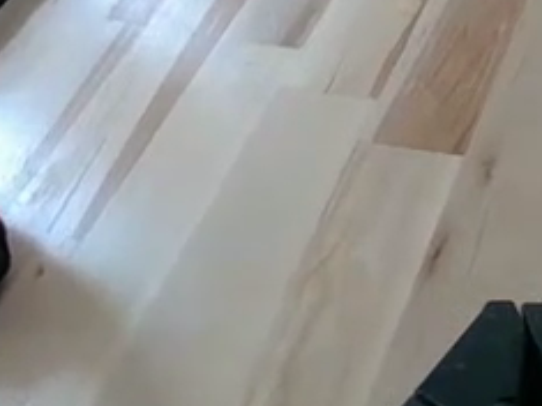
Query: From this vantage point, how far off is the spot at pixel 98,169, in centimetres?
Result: Approximately 33.8 cm.
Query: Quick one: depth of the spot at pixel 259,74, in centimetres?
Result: I'd estimate 34.0 cm.
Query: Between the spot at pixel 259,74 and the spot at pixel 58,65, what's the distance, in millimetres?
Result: 108 mm or so.
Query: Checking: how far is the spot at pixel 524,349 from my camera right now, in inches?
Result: Looks like 3.3 in.
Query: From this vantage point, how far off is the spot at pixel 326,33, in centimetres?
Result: It's about 34.1 cm away.
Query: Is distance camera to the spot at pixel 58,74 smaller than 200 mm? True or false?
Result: False.
